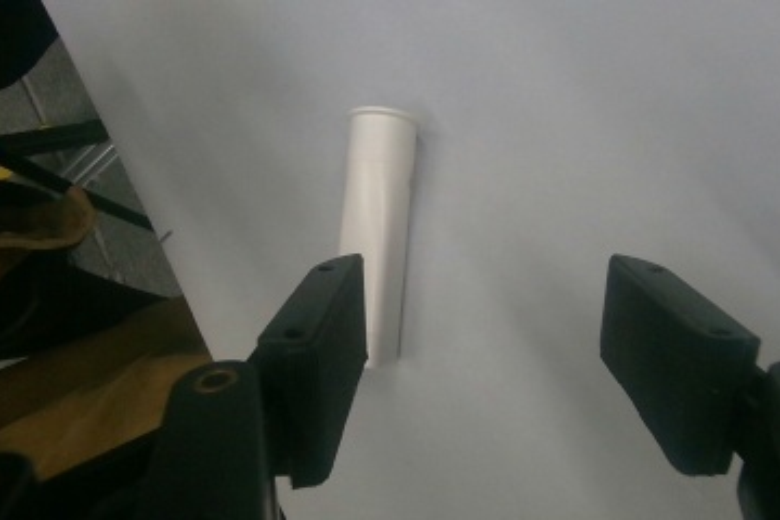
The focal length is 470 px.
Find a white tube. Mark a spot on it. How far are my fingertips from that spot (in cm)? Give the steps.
Where the fingertips would meet: pixel (472, 287), depth ≈ 11.2 cm
White tube: pixel (382, 128), depth ≈ 16.0 cm
Forward = object depth - fingertip depth = 16.0 - 11.2 = 4.8 cm
Right of the fingertips ≈ -2.7 cm
Down from the fingertips ≈ -5.1 cm
Straight-line distance = √(forward² + right² + down²) = √(4.8² + (-2.7)² + (-5.1)²) = 7.5 cm
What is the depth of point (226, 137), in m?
0.209
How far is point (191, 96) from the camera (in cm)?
21.7
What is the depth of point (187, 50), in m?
0.220
